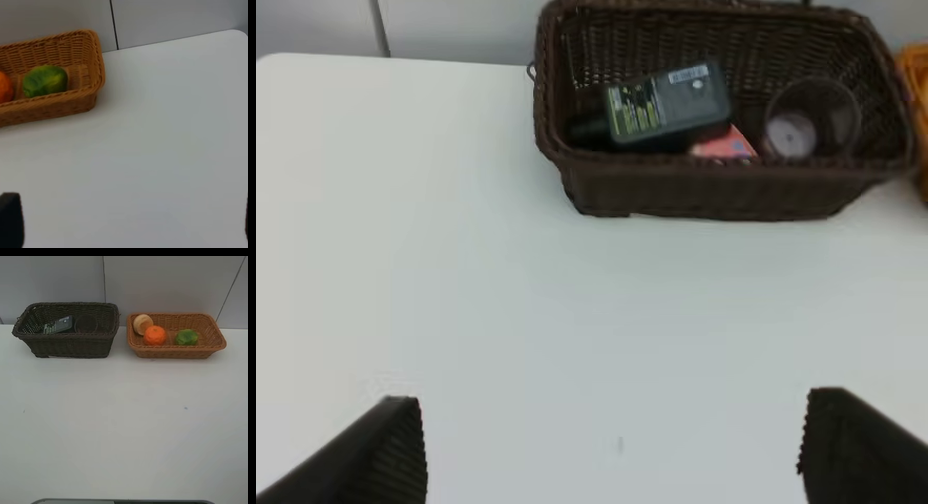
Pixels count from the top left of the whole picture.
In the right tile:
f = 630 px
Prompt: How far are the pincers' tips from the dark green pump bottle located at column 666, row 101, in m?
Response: Approx. 0.440 metres

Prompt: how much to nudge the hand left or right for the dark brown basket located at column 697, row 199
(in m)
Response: 0.079 metres to the right

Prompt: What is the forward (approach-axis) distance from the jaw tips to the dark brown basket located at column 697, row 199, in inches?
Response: Approx. 15.4 inches

